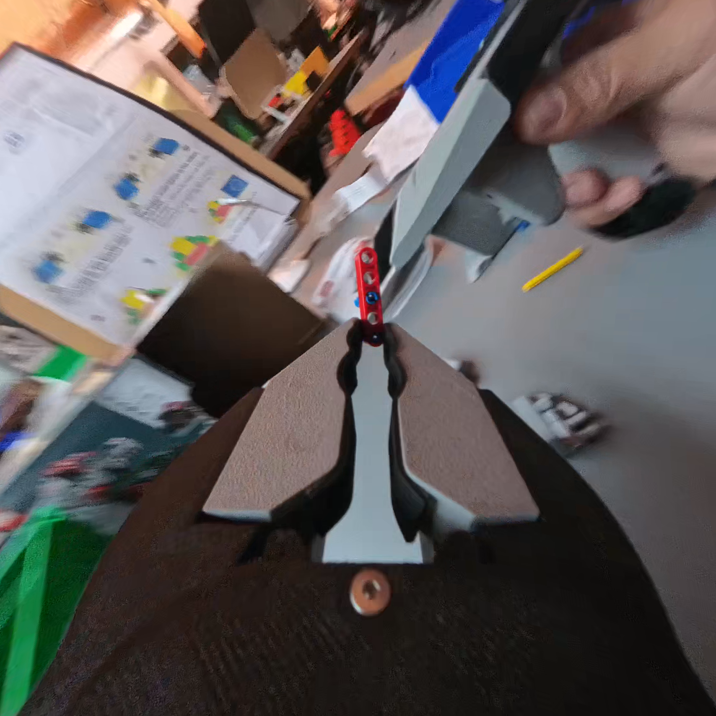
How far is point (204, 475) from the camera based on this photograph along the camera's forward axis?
0.240ft

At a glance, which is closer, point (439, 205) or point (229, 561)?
point (229, 561)

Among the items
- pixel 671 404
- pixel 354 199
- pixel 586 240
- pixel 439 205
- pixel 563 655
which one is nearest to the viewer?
pixel 563 655

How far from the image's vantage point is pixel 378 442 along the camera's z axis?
24.7 centimetres

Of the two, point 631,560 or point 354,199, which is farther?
point 354,199

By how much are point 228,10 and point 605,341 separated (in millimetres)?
2076

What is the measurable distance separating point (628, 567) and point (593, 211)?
0.575 ft

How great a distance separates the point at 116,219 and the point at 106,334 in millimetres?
143

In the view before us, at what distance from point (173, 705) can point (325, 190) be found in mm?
789

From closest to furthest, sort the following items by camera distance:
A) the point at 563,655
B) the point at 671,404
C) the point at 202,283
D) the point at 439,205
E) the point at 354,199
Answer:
the point at 563,655 < the point at 439,205 < the point at 671,404 < the point at 202,283 < the point at 354,199

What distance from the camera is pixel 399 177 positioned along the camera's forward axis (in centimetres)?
49.0

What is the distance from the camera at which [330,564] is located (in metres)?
0.05

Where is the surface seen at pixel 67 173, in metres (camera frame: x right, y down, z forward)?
(-0.351, -0.225, 0.428)

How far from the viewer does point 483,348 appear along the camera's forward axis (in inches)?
9.06

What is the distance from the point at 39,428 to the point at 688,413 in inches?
18.12

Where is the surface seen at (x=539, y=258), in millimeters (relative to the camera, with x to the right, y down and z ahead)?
(133, -73, 239)

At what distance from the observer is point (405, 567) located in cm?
5.3

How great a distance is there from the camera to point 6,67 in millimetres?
471

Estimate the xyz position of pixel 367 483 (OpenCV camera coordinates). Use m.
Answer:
(0.007, 0.087, 0.234)

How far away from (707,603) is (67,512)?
0.48m

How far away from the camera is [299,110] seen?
1.72 metres

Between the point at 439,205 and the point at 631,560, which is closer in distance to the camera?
the point at 631,560

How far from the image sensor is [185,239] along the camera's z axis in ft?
1.44
